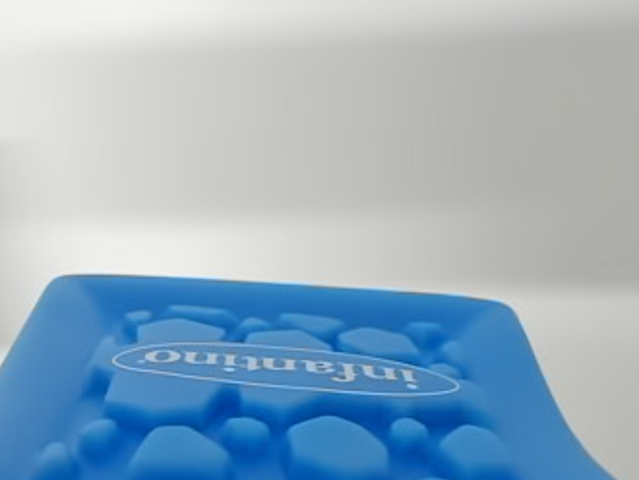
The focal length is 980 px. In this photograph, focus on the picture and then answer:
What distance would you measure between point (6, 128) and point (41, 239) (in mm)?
29

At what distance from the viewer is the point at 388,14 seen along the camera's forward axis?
0.768ft

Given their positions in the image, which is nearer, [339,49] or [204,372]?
[204,372]

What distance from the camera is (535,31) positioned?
236mm

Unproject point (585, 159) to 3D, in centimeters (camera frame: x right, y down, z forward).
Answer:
(6.5, -2.0, 24.4)

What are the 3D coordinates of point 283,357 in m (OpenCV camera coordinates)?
(-0.003, 0.011, 0.093)

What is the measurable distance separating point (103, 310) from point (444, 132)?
0.503 ft

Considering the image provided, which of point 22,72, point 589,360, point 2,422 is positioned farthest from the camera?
point 589,360

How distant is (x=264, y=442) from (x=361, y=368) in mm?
16

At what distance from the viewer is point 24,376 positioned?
0.087 meters

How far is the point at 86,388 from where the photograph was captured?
3.39 inches

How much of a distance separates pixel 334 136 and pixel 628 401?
0.105 metres

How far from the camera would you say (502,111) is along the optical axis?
9.48 inches

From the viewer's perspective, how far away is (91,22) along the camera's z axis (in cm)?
23.2

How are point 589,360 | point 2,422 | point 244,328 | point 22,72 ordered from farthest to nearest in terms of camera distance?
point 589,360, point 22,72, point 244,328, point 2,422

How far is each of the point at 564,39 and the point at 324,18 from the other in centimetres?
5.7

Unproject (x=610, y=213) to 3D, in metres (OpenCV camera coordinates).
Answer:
(0.072, -0.006, 0.248)

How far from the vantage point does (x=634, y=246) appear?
0.250 m

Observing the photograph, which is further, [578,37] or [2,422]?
[578,37]

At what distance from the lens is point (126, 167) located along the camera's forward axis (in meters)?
0.241

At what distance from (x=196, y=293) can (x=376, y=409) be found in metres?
0.030

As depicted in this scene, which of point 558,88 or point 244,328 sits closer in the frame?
point 244,328

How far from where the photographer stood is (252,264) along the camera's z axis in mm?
248
